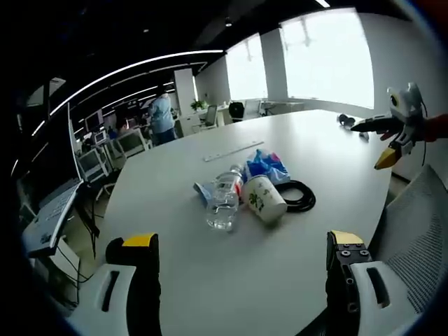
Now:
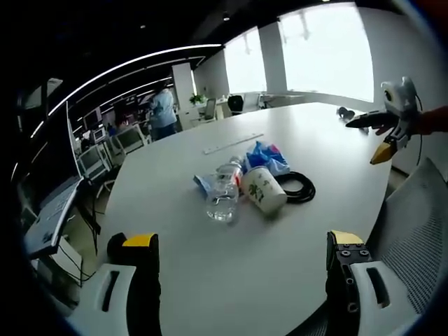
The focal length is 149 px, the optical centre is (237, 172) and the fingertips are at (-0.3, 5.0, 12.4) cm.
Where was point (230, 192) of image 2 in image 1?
[230, 201]
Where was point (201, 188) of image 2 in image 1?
[201, 196]
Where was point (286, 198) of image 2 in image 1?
[286, 207]
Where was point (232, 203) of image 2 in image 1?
[232, 211]
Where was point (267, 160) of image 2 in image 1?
[267, 169]
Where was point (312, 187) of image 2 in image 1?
[312, 196]
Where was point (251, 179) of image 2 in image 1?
[251, 188]
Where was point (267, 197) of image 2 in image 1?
[267, 206]
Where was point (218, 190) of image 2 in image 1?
[218, 198]
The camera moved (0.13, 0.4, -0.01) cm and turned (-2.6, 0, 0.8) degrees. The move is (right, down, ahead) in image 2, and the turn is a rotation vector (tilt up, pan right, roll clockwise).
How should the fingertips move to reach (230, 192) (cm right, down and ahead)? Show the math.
In image 1: (230, 201)
Lens distortion: small
Corrected for the turn = (230, 201) rotated by (2.6, 0, -0.8) degrees = (230, 194)
Shift in y = 194 − 192 = 2 px, too small to triangulate
Depth ≈ 29.5 cm
Right of the camera ≈ -1.5 cm
Down from the camera ≈ 4.1 cm
Offset = (right, down, depth) − fingertips = (-1.5, 4.1, 29.5) − (-0.3, 5.0, 12.4) = (-1.2, -0.9, 17.1) cm
Between the fingers? no
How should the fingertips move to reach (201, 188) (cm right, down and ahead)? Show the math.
In image 1: (201, 196)
Lens distortion: small
Corrected for the turn = (201, 196) rotated by (2.6, 0, -0.8) degrees = (202, 190)
Shift in y = 190 − 188 = 2 px, too small to triangulate
Depth ≈ 37.0 cm
Right of the camera ≈ -9.2 cm
Down from the camera ≈ 4.2 cm
Offset = (right, down, depth) − fingertips = (-9.2, 4.2, 37.0) − (-0.3, 5.0, 12.4) = (-8.9, -0.8, 24.6) cm
Between the fingers? no
